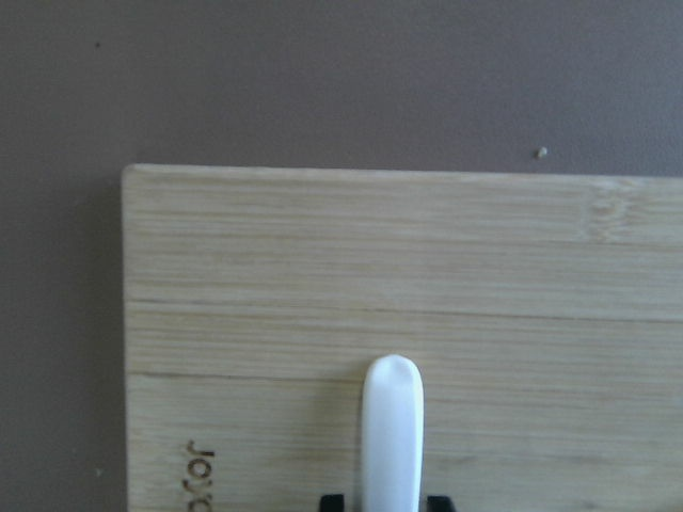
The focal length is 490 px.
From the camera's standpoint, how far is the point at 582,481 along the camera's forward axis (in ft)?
0.496

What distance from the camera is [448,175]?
14.3 centimetres

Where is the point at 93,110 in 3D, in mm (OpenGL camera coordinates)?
(-82, 47, -161)

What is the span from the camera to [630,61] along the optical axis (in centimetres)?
15.3

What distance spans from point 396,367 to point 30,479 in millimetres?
140

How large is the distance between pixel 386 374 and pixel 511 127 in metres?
0.087

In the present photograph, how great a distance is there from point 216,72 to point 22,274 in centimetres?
9.5

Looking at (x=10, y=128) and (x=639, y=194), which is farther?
(x=10, y=128)

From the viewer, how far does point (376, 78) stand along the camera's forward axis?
157mm

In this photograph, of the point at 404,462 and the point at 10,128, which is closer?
the point at 404,462

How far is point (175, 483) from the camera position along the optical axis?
0.155m

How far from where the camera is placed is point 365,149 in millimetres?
159

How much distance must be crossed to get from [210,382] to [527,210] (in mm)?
108

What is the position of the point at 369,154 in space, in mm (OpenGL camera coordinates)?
(9, 32, -159)

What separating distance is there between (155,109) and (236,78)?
0.029 meters

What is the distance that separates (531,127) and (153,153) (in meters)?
0.123

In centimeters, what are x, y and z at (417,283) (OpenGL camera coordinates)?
(2.2, -0.9, -14.6)

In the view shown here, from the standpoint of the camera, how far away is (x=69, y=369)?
0.561 ft

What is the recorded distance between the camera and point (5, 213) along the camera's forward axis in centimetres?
16.6

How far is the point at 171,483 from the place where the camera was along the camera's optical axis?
0.510 ft
